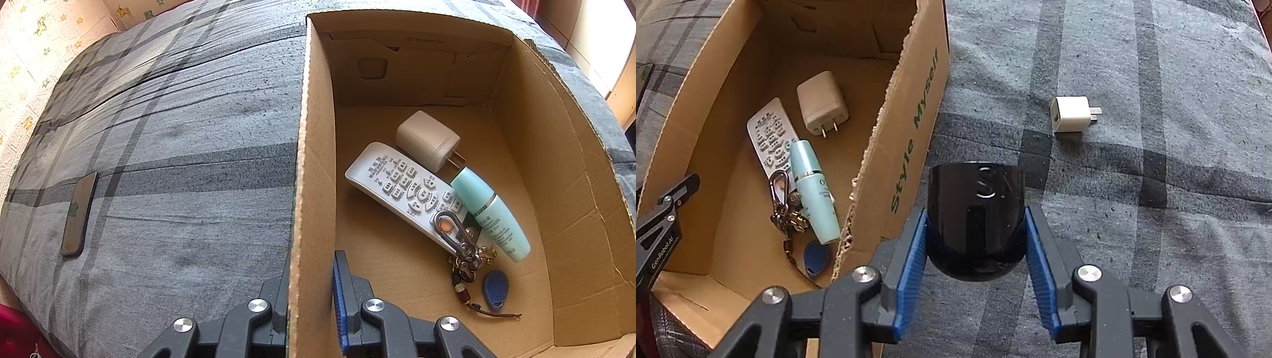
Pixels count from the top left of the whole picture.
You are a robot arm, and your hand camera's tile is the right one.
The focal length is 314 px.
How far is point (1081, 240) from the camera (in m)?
0.24
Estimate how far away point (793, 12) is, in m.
0.26
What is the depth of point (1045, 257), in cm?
8.1
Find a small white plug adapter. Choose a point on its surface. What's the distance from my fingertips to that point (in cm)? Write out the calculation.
Where the fingertips would meet: pixel (979, 220), depth ≈ 12.9 cm
Small white plug adapter: pixel (1072, 114), depth ≈ 26.0 cm
Ahead = object depth − fingertip depth = 26.0 − 12.9 = 13.1 cm
Right of the fingertips ≈ 8.0 cm
Down from the fingertips ≈ -5.3 cm
Distance = √(ahead² + right² + down²) = √(13.1² + 8.0² + (-5.3)²) = 16.2 cm
